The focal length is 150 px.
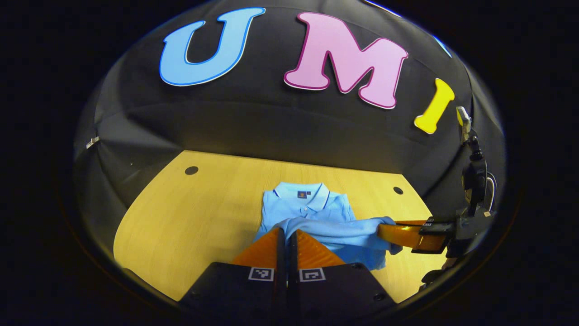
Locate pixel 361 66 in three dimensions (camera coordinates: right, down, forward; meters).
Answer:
(0.188, -0.290, 0.253)

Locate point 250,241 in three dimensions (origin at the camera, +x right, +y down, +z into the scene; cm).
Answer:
(-8.2, 18.4, 26.5)

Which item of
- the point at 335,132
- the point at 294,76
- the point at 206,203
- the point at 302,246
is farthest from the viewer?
the point at 335,132

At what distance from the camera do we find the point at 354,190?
0.440 metres

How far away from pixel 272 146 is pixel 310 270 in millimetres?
434

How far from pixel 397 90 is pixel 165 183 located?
815 mm

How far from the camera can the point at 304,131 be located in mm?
418

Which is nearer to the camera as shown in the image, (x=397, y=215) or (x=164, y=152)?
(x=397, y=215)

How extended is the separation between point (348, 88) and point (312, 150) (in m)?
0.254

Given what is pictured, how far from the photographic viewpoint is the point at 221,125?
396 millimetres

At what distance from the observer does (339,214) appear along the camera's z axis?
0.356 m

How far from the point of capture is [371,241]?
0.142 m

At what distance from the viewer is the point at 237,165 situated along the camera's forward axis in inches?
18.88

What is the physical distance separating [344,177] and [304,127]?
252 millimetres

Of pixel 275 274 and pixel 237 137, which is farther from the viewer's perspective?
pixel 237 137

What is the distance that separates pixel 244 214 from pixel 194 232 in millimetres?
138

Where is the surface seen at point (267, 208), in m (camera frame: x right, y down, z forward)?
(-0.056, 0.127, 0.357)

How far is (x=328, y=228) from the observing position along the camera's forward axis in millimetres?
144

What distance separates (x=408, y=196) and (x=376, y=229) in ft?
1.549

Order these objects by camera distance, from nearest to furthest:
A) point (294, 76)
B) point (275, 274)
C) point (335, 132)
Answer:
point (275, 274), point (294, 76), point (335, 132)

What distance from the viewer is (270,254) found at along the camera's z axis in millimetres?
87

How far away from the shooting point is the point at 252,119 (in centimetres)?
38.5

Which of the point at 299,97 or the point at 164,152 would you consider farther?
the point at 164,152
